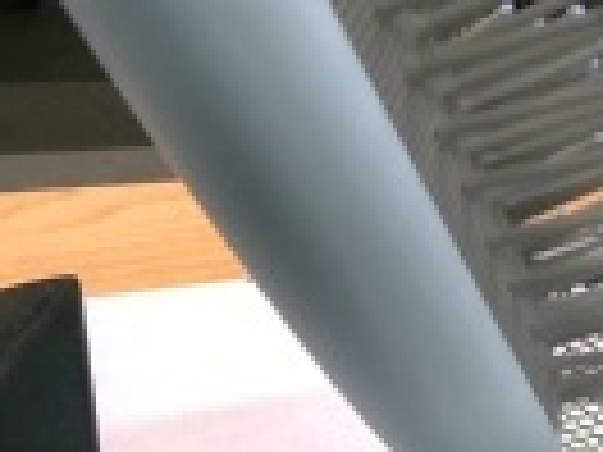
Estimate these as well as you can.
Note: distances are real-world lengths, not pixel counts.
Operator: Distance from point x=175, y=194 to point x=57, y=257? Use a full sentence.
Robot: In the real scene, point x=57, y=257 and point x=175, y=194 are separated by 6 cm, point to point.
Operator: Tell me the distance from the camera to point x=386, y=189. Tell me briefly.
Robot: The range from the camera to point x=386, y=189 is 7 cm.
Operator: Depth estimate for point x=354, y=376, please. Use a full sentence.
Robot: Seen from the camera, point x=354, y=376 lies at a depth of 9 cm.
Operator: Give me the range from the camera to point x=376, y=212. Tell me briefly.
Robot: Point x=376, y=212 is at a depth of 7 cm.
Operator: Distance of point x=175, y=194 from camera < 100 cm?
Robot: Yep
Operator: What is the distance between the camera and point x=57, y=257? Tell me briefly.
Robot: From the lens, point x=57, y=257 is about 35 cm away.
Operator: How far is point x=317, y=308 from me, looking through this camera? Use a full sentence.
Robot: In this image, the depth of point x=317, y=308 is roughly 8 cm.
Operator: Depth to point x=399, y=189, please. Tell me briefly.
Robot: In camera coordinates, point x=399, y=189 has a depth of 7 cm.
